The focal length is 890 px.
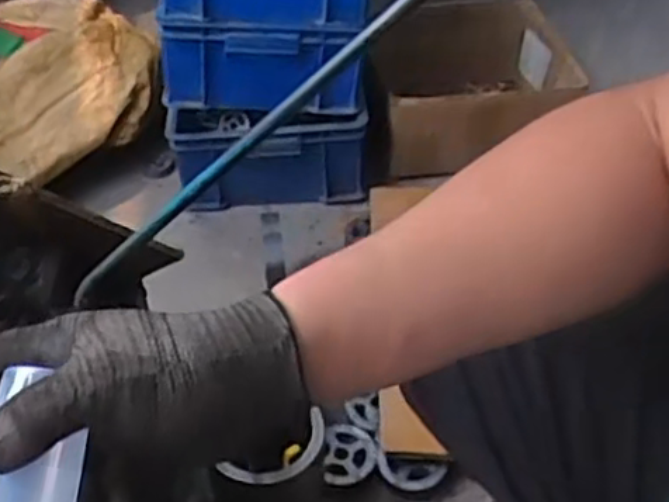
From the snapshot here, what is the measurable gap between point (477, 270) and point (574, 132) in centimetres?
9.0

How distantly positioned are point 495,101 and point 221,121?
41.1 cm

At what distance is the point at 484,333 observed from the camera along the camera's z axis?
0.453 m

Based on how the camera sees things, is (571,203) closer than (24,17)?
Yes

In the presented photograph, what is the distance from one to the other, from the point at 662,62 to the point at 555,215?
5.497 ft

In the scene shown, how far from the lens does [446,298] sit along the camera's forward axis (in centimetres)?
43.9

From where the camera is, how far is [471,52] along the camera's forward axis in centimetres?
163.4

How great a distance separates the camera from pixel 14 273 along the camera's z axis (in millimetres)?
745

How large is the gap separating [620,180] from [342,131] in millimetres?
892

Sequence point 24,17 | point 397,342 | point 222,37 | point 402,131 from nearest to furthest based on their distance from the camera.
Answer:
1. point 397,342
2. point 222,37
3. point 402,131
4. point 24,17

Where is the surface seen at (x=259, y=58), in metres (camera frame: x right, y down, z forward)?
(-0.108, -0.274, 1.253)

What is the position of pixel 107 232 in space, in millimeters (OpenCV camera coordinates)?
(-221, -18, 848)

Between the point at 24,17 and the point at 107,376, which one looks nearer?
the point at 107,376

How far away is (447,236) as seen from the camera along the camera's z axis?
433 mm

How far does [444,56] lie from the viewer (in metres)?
1.630

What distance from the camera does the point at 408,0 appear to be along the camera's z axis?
1.688ft

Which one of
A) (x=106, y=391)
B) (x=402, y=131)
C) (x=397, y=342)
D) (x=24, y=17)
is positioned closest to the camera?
(x=106, y=391)

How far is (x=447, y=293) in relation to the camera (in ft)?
1.439

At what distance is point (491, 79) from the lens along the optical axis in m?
1.711

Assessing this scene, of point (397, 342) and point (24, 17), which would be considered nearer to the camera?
point (397, 342)

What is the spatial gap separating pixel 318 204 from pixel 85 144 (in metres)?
0.382

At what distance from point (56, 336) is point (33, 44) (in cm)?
116.9

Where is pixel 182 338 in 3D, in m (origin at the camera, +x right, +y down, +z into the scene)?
(-0.066, 0.037, 0.381)
